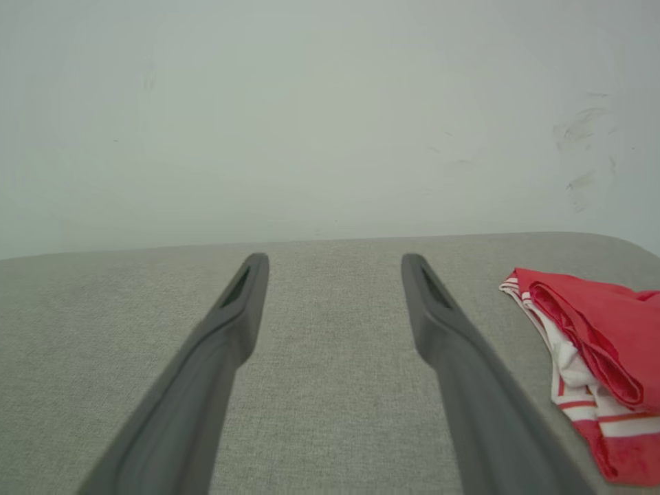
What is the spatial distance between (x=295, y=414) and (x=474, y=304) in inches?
7.63

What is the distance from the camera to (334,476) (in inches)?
7.79

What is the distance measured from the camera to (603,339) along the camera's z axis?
0.711 feet

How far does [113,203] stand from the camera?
712 millimetres

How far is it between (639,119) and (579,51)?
0.497 feet

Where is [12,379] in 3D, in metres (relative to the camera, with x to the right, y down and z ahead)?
(-0.281, 0.117, 0.288)

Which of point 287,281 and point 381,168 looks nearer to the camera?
point 287,281

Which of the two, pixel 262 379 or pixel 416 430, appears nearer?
pixel 416 430

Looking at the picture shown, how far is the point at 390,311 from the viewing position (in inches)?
12.66

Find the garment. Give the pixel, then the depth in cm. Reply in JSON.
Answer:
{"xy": [657, 358], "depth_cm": 19.9}

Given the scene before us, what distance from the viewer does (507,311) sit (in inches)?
12.16

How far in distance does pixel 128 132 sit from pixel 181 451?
734 mm

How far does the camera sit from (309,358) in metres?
0.276

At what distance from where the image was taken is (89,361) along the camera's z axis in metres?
0.298

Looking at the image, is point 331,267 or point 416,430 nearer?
point 416,430

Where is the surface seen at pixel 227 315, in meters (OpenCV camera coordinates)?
(-0.025, 0.016, 0.081)

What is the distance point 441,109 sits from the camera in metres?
0.554

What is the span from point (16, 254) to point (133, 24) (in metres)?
0.663
